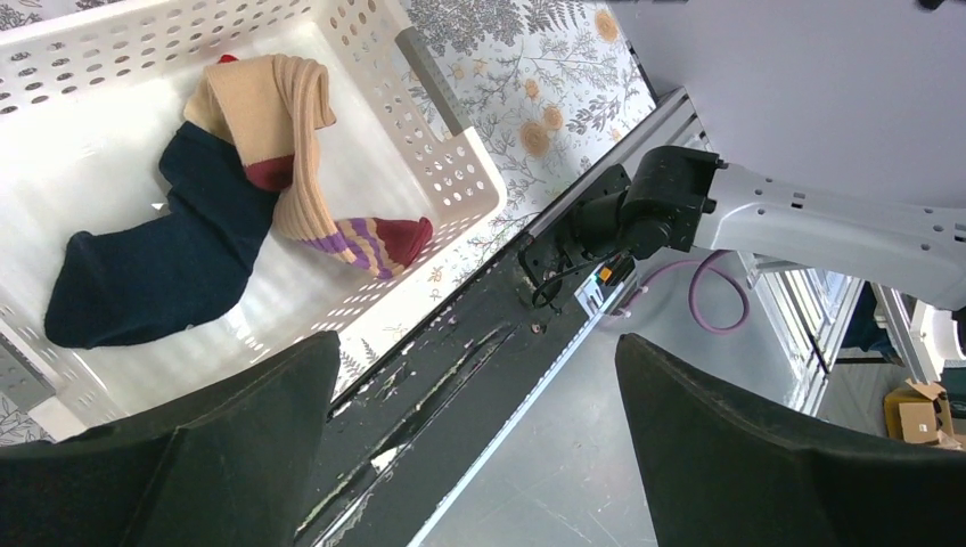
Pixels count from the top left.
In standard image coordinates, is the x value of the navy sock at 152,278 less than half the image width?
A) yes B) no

A) yes

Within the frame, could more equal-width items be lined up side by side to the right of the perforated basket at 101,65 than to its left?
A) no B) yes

B) yes

